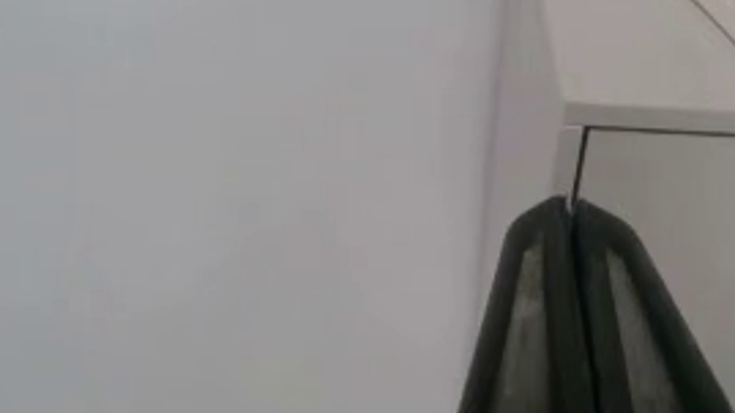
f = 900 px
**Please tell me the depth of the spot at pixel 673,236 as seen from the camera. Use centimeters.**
38.2cm

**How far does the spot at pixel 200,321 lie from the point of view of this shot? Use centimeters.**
83.7cm

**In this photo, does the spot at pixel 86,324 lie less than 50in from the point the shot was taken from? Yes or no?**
yes

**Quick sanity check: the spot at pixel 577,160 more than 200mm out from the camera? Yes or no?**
yes

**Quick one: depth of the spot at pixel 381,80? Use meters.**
0.689m

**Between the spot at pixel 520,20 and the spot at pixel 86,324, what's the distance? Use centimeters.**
52.1cm

